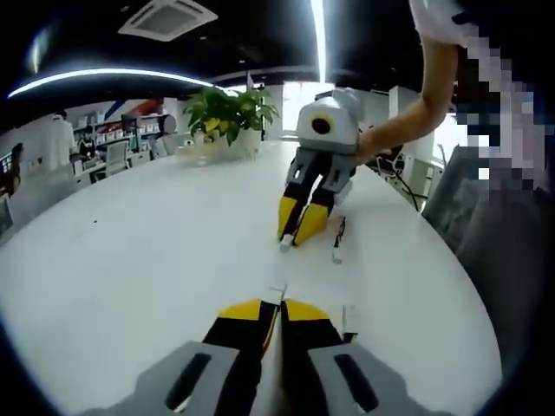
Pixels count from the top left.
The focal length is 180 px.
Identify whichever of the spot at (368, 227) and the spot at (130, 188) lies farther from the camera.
spot at (130, 188)

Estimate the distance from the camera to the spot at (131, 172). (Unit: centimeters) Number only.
66.7

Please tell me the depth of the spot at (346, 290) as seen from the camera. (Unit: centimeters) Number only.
13.5

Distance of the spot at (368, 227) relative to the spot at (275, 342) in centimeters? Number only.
19.6

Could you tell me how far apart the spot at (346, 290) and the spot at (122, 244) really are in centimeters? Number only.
26.5

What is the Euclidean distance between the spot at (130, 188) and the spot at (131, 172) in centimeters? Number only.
40.1

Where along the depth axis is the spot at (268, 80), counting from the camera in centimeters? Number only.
463.5

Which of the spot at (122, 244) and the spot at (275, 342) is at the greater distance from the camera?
spot at (122, 244)

